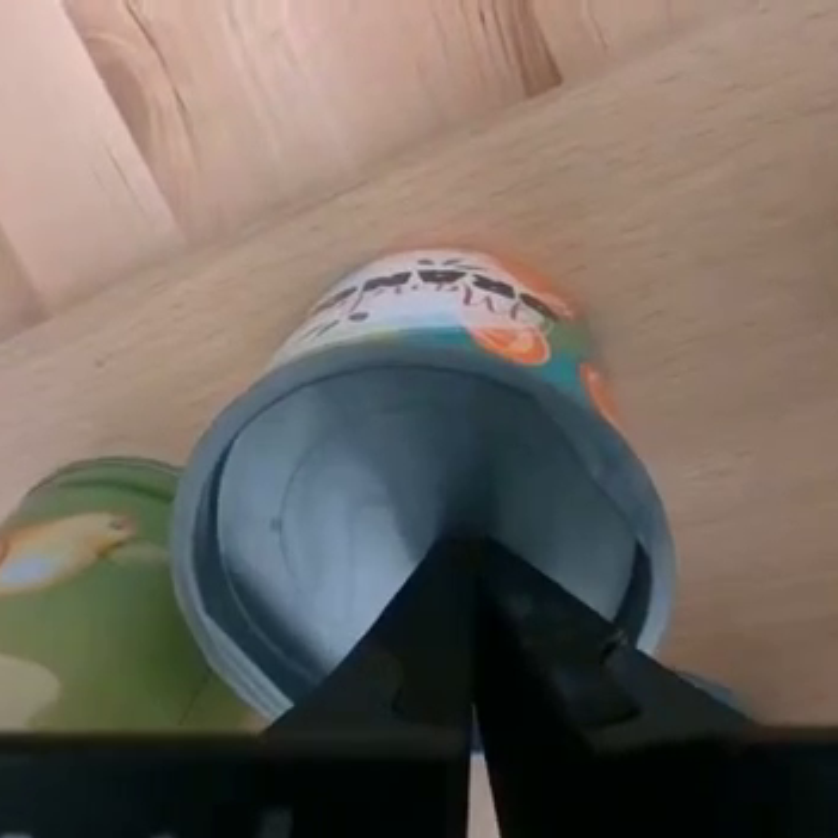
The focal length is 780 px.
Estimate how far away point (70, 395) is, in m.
0.160
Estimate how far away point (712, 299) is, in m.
0.140
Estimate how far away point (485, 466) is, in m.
0.100
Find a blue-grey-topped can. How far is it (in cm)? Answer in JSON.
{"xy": [421, 428], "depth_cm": 10.0}
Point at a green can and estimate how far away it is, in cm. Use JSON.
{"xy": [44, 645], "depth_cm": 10.7}
